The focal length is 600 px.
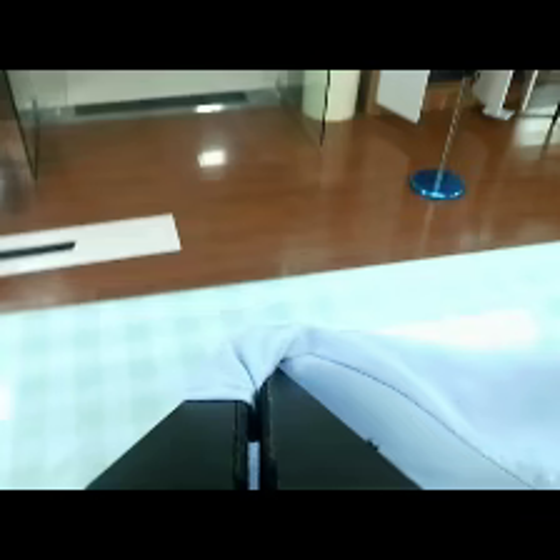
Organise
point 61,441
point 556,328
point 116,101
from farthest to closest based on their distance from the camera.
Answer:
point 116,101
point 556,328
point 61,441

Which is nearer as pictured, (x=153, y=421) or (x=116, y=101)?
(x=153, y=421)

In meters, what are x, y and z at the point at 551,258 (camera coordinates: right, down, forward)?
(0.532, -0.057, 1.100)

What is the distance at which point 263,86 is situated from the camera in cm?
302.2

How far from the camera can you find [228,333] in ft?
3.100

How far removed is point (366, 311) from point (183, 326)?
29.8 cm

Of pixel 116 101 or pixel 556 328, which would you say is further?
pixel 116 101

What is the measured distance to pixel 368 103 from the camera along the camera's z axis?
113.20 inches

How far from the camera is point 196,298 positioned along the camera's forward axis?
1003mm

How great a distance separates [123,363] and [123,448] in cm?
14.6

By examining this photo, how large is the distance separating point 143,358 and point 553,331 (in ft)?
2.131

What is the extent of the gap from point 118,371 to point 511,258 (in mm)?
722

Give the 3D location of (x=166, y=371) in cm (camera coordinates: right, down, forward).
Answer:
(-14.0, 12.1, 88.6)

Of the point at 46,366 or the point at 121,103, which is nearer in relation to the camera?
the point at 46,366

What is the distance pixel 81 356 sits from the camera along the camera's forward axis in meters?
0.904

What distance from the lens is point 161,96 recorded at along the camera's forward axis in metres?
2.931

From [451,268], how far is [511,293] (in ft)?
0.357

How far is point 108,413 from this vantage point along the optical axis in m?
0.829

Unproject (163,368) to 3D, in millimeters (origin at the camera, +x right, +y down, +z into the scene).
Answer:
(-144, 117, 889)

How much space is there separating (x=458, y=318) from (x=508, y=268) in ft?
0.579

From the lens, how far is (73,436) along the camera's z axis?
2.625 feet

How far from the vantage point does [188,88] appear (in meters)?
2.942

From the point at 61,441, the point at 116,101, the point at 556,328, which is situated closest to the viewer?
the point at 61,441
